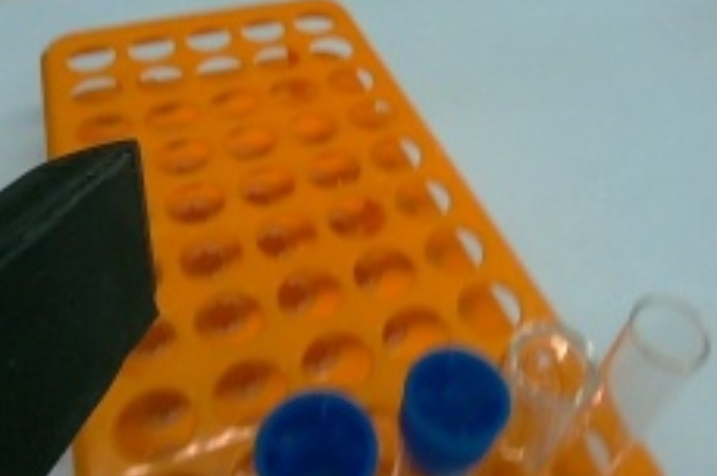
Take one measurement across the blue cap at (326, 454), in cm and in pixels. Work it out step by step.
True span ≈ 1.6 cm
Edges: (255, 454), (377, 454)
Apparent span = 377 - 255 = 122 px
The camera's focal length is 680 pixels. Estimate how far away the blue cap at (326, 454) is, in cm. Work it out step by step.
Distance = focal length · true span / apparent span = 680 · 1.6 / 122 = 8.9 cm
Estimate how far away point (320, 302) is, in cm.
19.0
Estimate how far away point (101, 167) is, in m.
0.077
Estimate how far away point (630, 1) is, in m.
0.432
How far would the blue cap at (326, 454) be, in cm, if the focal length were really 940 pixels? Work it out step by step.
Distance = focal length · true span / apparent span = 940 · 1.6 / 122 = 12.3 cm
